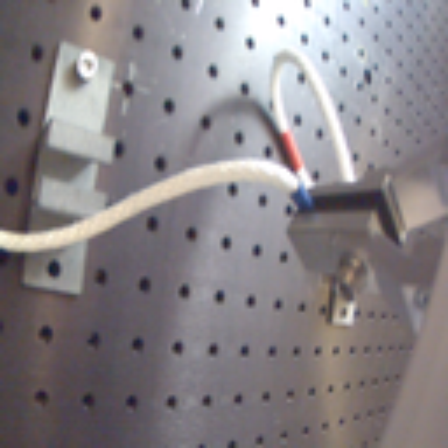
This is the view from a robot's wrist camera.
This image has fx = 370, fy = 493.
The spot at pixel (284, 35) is 0mm above the tabletop.
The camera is 175mm above the tabletop.
